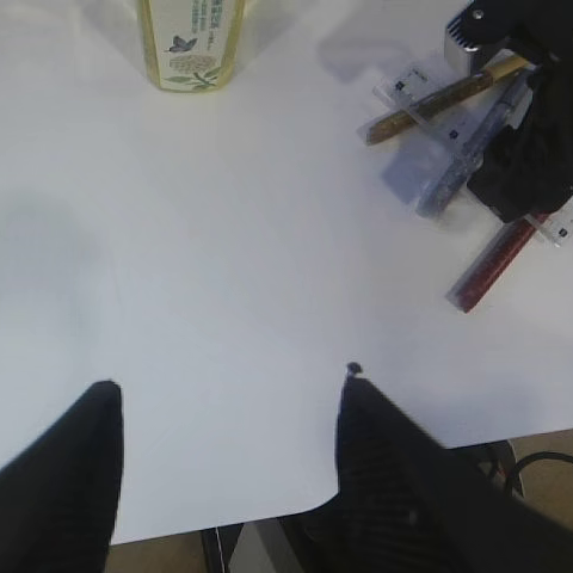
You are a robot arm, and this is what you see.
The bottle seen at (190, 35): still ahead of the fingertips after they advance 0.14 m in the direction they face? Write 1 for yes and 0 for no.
1
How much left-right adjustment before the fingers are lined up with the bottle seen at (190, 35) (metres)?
left 0.020
